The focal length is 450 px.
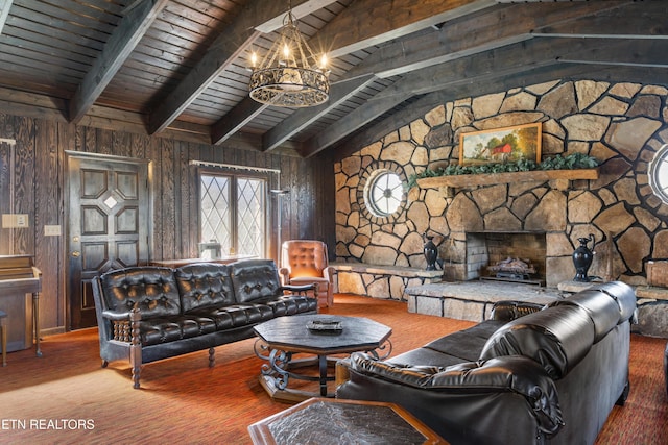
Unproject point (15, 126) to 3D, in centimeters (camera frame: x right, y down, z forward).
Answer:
(-341, -103, 479)

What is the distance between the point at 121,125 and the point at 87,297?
2142 millimetres

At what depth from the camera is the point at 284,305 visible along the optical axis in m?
4.57

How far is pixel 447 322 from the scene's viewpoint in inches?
222

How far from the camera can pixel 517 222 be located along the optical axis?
634cm

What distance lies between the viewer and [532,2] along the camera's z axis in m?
4.33

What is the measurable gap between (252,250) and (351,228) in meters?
2.00

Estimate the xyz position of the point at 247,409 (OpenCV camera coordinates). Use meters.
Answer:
(-0.59, 1.27, 3.05)

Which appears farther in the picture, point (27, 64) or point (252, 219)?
point (252, 219)

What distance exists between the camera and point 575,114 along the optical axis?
588 centimetres

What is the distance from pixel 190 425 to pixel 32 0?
12.0 feet

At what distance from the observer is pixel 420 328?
5289 millimetres

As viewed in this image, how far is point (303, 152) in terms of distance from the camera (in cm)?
795

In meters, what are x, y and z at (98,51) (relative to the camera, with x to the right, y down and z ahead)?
(-2.39, -1.74, 4.54)

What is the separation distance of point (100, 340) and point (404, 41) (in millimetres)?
4596

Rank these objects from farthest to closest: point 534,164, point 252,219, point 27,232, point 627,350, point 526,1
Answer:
1. point 252,219
2. point 534,164
3. point 27,232
4. point 526,1
5. point 627,350

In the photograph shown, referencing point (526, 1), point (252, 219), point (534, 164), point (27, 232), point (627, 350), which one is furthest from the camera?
point (252, 219)

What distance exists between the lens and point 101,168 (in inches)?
215

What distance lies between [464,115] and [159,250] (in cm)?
485

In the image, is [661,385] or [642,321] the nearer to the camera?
[661,385]

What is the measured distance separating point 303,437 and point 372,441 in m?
0.23

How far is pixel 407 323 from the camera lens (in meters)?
5.56

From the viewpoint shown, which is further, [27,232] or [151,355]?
[27,232]
